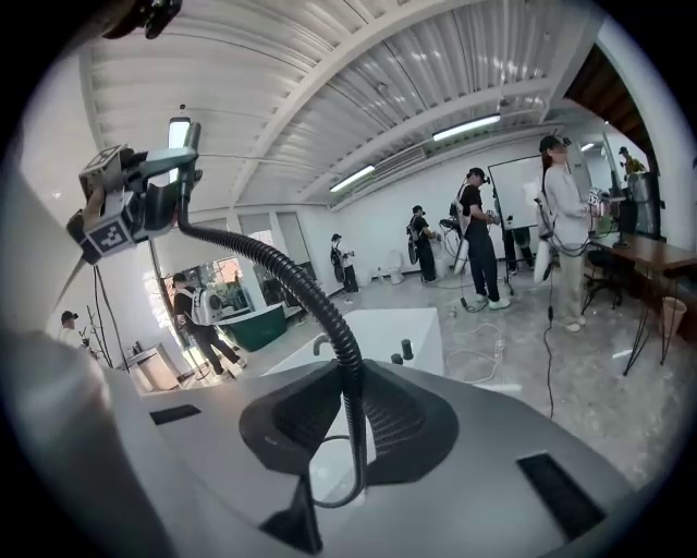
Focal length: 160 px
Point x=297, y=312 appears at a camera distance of 13 feet.
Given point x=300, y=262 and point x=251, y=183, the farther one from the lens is point x=300, y=262.
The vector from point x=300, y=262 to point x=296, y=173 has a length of 7 feet.
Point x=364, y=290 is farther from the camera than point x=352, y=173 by 4 feet.
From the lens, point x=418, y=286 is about 11 feet away.
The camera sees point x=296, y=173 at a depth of 9 feet.
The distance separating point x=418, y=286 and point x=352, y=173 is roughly 9 feet.
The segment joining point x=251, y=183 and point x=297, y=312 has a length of 10 feet.
